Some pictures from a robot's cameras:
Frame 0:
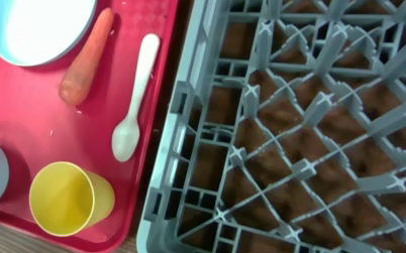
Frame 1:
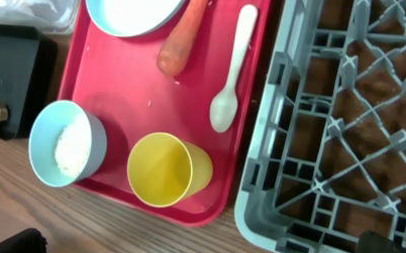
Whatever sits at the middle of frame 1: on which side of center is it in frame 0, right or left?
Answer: left
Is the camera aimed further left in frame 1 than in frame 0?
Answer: yes
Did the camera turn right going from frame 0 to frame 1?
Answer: no
